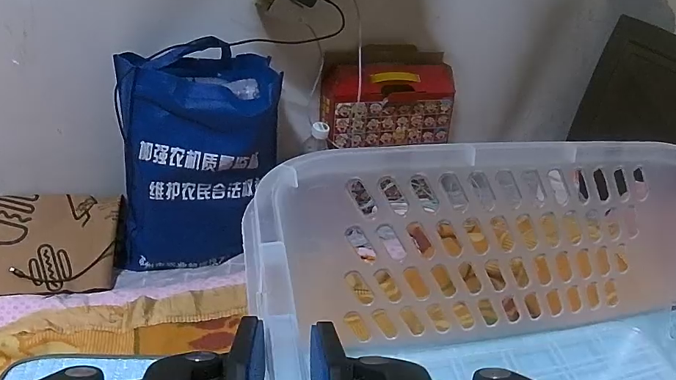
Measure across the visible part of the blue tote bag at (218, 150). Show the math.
True span ≈ 23.6 cm
Opposite edges: (125, 156), (276, 147)
Span in pixels = √((276 − 125)² + (156 − 147)²) = 151 px
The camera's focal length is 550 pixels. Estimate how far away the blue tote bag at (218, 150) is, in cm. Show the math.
Distance = focal length × true span ÷ span in pixels = 550 × 23.6 ÷ 151 = 86.0 cm
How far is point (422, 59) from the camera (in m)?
1.007
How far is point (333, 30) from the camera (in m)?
0.920
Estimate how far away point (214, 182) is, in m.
0.826
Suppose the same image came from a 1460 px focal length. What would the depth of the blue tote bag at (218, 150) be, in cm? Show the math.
Distance = focal length × true span ÷ span in pixels = 1460 × 23.6 ÷ 151 = 228.2 cm
